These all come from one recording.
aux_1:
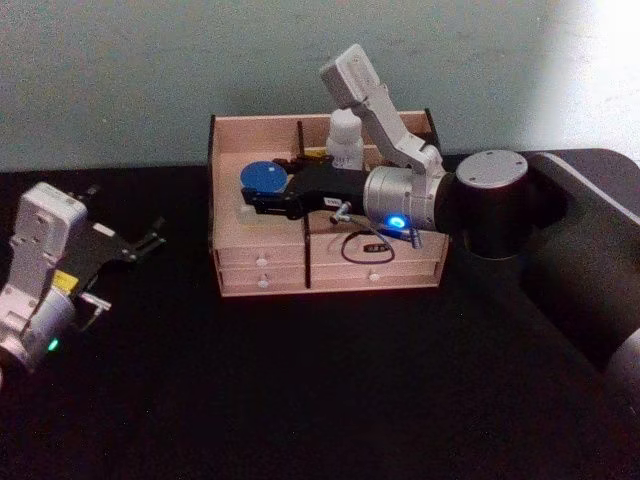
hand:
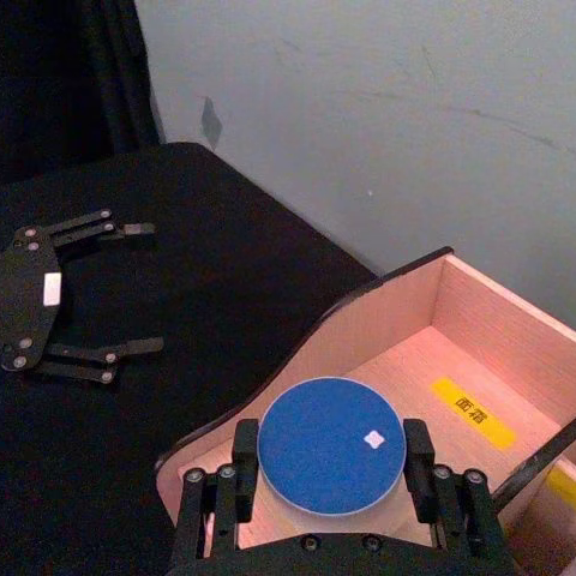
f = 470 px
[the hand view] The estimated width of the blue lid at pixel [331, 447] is 5 centimetres.
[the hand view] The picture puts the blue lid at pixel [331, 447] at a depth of 15 centimetres.
